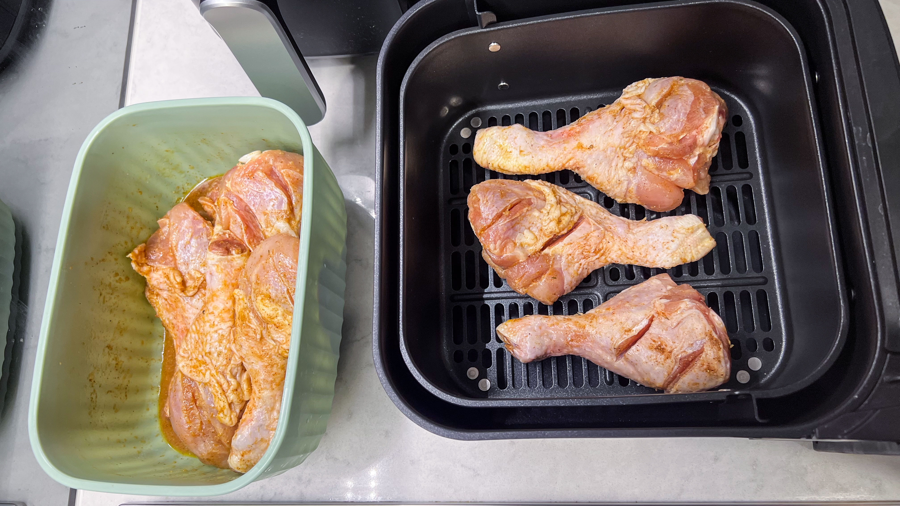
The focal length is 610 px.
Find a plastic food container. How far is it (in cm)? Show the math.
Location: (128, 330)
Endpoints: (114, 492), (225, 100)
Size in the image = sqrt((225 - 114)^2 + (492 - 100)^2) = 407 px
Actual size ≈ 22.8 cm
Distance = focal length * actual size / size in the image = 610 * 22.8 / 407 = 34.2 cm
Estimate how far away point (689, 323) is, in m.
0.319
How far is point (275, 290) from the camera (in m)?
0.327
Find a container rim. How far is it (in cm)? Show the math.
Location: (295, 320)
Endpoints: (133, 493), (230, 99)
Size in the image = sqrt((230 - 133)^2 + (493 - 99)^2) = 406 px
Actual size ≈ 20.0 cm
Distance = focal length * actual size / size in the image = 610 * 20.0 / 406 = 30.0 cm
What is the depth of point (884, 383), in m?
0.271
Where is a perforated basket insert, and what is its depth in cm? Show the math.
Location: (709, 275)
Endpoints: (444, 281), (771, 248)
Size in the image = sqrt((771 - 444)^2 + (281 - 248)^2) = 329 px
Actual size ≈ 19.5 cm
Distance = focal length * actual size / size in the image = 610 * 19.5 / 329 = 36.2 cm
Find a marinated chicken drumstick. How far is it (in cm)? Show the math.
Location: (177, 317)
Endpoints: (168, 212), (203, 461)
Size in the image = sqrt((203 - 168)^2 + (461 - 212)^2) = 251 px
Actual size ≈ 15.0 cm
Distance = focal length * actual size / size in the image = 610 * 15.0 / 251 = 36.5 cm
